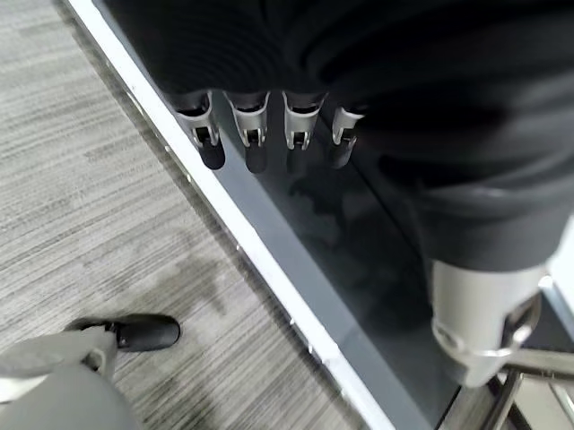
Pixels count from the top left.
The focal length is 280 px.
Q: distance between the point at [217, 340] and the point at [21, 152]?
a) 505 millimetres
b) 139 millimetres
c) 73 millimetres
d) 265 millimetres
a)
Of the point at [453, 314] and the point at [217, 340], which sits deeper in the scene?
a) the point at [217, 340]
b) the point at [453, 314]
a)
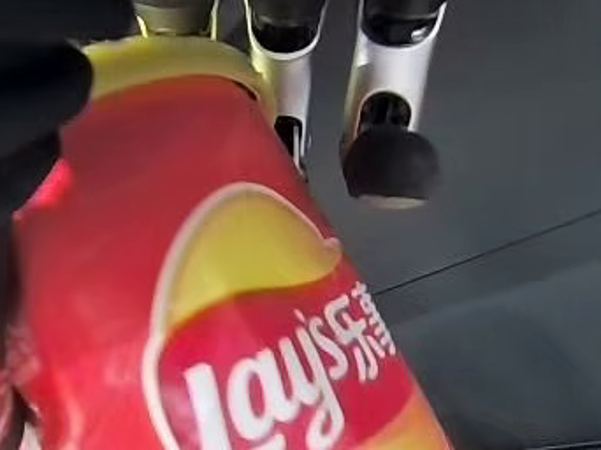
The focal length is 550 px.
Q: distance between the point at [600, 431] and the point at [276, 362]?
a) 1215 millimetres
b) 1918 millimetres
c) 487 millimetres
d) 769 millimetres
c)
Of the point at [78, 197] and the point at [533, 101], which sits deeper in the scene?
a) the point at [78, 197]
b) the point at [533, 101]
b)
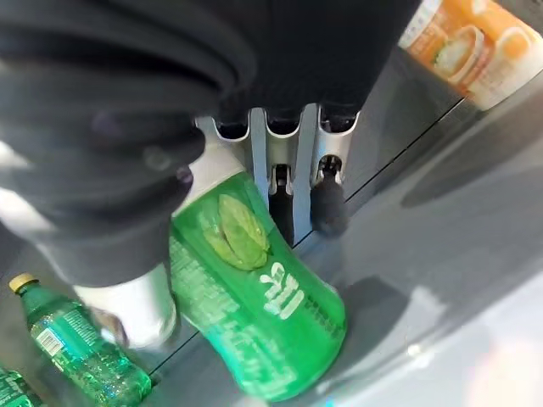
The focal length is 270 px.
Q: distance between the point at [120, 73] and the point at [122, 280]?
a) 5 millimetres
b) 11 millimetres
c) 50 millimetres
d) 23 millimetres
c)
Of the point at [120, 73] and the point at [173, 310], which sits deeper in the scene?
a) the point at [120, 73]
b) the point at [173, 310]
b)
